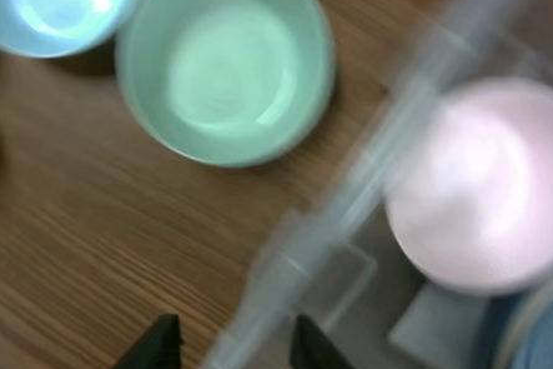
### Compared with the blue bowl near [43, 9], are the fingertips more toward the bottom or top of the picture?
Bottom.

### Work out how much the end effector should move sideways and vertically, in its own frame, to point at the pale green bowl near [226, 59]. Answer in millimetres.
Left by 9 mm / up by 31 mm.

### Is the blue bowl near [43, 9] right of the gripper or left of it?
Left.

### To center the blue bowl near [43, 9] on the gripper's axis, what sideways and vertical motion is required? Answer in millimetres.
Left by 135 mm / up by 62 mm.

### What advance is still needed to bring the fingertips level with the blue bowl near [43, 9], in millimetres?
~232 mm.

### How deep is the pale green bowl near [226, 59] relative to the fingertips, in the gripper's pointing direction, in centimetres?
~21.6 cm.

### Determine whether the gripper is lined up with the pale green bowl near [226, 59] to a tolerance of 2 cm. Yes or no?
No.

